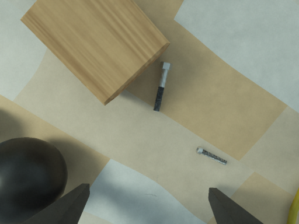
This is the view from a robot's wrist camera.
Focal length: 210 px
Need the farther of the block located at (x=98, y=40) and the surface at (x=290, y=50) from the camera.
The surface at (x=290, y=50).
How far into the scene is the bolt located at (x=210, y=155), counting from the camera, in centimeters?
Estimated at 16.0 cm.
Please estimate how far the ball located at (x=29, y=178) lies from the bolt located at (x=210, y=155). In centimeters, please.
They're about 12.4 cm apart.
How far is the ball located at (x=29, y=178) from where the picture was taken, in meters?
The depth is 0.118 m.
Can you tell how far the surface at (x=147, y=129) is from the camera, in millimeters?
Approximately 161 mm.
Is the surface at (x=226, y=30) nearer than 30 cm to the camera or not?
Yes
